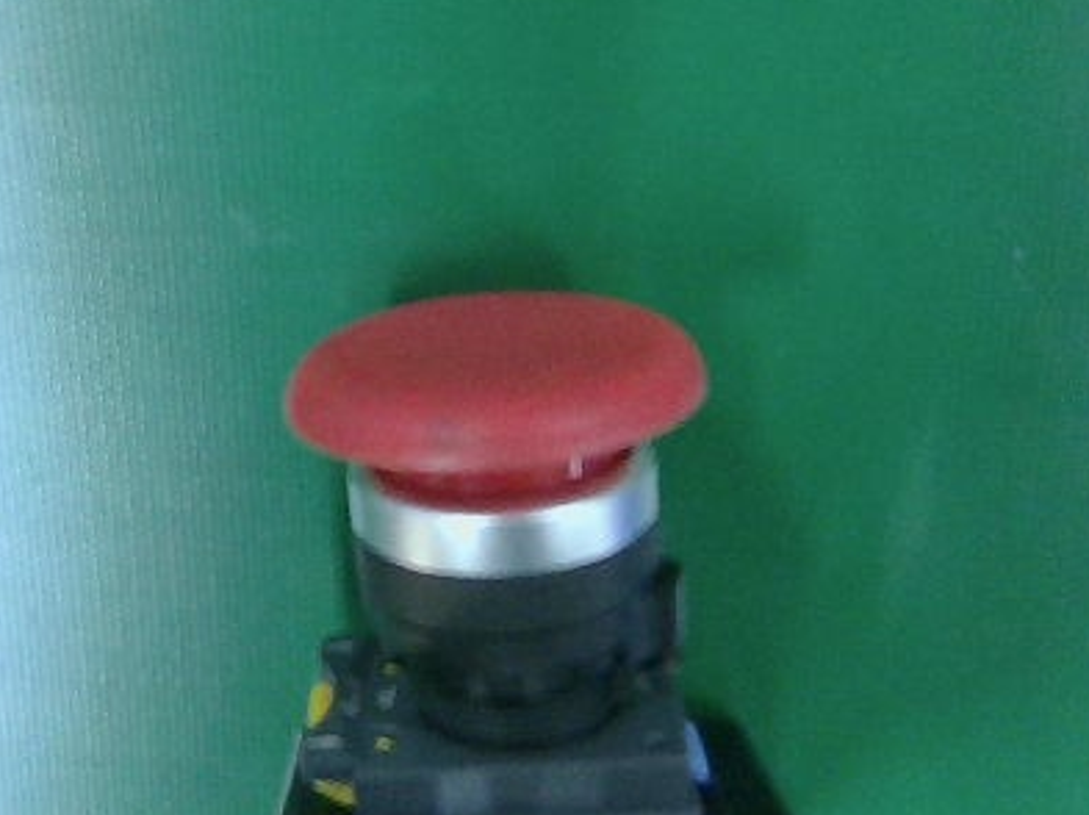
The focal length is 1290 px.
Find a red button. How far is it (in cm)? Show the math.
Position in the image: (494, 403)
Opposite edges: (290, 415), (704, 387)
Apparent span = √((704 − 290)² + (415 − 387)²) = 415 px
Actual span ≈ 4.0 cm
Distance from the camera = focal length × actual span ÷ apparent span = 1290 × 4.0 ÷ 415 = 12.4 cm
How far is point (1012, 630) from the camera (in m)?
0.150
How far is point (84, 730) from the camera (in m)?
0.157
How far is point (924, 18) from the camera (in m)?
0.133
